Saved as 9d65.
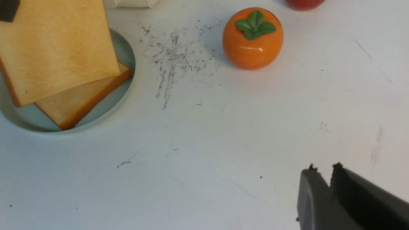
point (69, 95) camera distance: 15 inches.
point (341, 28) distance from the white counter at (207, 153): 12 inches.
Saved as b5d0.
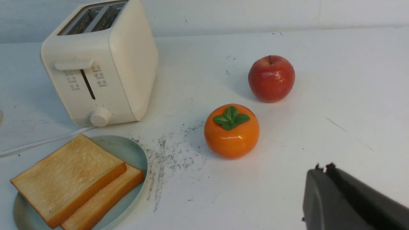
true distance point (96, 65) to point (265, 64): 11 inches.
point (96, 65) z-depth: 17 inches.
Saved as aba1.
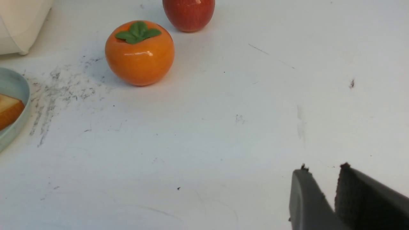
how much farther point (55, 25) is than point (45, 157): 9 inches.
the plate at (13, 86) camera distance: 15 inches.
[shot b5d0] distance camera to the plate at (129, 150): 19 inches.
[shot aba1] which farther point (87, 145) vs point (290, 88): Point (290, 88).
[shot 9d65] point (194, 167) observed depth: 14 inches.
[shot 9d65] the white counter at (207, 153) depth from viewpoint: 14 inches.
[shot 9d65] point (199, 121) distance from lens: 15 inches.
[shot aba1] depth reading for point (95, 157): 11 inches.
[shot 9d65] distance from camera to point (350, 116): 15 inches.
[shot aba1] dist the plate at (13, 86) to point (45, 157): 6 inches.
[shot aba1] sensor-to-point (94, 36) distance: 19 inches.
